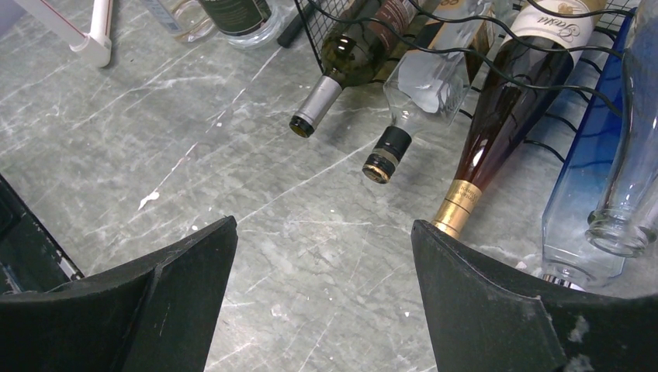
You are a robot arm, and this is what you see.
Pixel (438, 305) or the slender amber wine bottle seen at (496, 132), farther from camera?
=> slender amber wine bottle seen at (496, 132)
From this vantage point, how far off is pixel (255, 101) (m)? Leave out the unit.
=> 0.459
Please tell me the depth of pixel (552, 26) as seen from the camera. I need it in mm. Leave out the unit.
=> 323
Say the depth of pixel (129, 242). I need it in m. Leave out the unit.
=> 0.422
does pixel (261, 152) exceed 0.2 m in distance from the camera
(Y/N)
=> Y
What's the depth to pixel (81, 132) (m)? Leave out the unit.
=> 0.500
